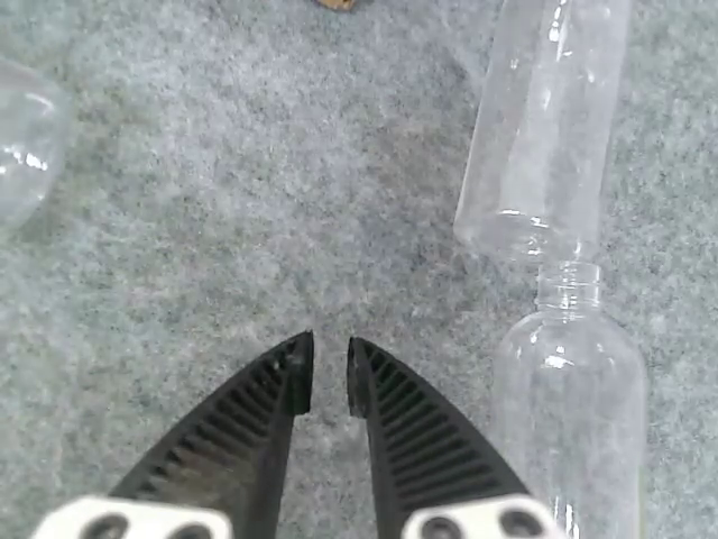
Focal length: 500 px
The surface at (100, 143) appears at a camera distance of 5.4 inches.
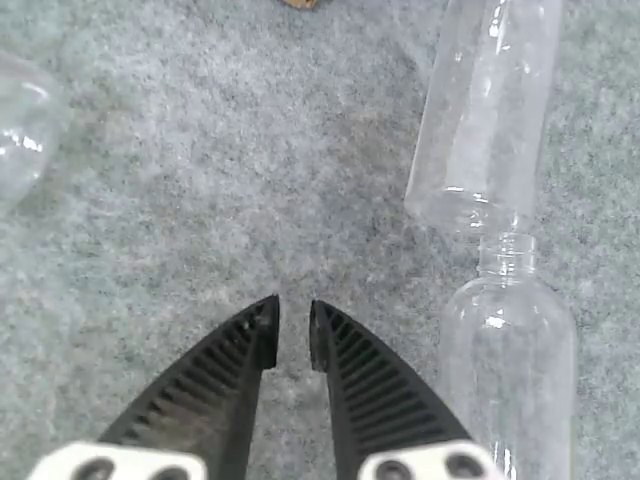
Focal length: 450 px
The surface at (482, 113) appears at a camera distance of 7.2 inches.
